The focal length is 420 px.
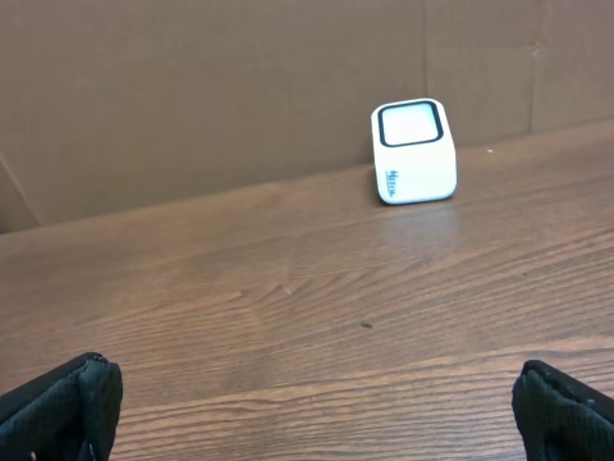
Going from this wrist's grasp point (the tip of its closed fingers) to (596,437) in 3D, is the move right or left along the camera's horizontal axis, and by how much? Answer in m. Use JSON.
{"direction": "right", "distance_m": 0.048}

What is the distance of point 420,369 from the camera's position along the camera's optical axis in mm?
295

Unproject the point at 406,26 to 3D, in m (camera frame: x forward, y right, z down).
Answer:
(0.537, 0.129, -0.266)

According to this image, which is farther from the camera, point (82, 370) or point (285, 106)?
point (285, 106)

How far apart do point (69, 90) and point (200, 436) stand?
54.3cm

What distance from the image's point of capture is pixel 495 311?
32.5 cm

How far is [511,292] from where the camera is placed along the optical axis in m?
0.339

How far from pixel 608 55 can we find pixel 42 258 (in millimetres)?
820

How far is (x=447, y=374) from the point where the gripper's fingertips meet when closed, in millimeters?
224

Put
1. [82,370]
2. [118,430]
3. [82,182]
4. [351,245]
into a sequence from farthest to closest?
[82,182] > [351,245] > [118,430] > [82,370]

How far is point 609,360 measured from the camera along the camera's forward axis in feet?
0.884

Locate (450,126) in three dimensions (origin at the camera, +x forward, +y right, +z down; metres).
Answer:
(0.603, 0.211, -0.152)

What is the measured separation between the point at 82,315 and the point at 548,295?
444 mm

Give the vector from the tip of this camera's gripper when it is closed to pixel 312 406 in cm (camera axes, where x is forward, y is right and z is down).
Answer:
(19.1, 0.3, 8.8)

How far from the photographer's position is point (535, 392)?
0.086 m

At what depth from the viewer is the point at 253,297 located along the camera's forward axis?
40.4 cm

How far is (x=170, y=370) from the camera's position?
34.2cm

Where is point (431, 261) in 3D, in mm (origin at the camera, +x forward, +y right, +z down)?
(395, 119, 30)

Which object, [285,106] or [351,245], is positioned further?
[285,106]

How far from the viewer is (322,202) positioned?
0.546m

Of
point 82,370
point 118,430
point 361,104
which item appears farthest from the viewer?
point 361,104

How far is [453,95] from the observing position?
0.580 meters

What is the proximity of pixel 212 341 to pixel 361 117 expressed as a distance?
0.388m

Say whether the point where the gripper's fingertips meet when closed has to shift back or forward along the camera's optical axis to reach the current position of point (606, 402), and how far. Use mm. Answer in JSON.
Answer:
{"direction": "back", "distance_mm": 25}

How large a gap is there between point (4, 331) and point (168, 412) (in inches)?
10.10

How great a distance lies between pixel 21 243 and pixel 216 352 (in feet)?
1.502

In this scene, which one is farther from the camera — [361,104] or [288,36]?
[361,104]
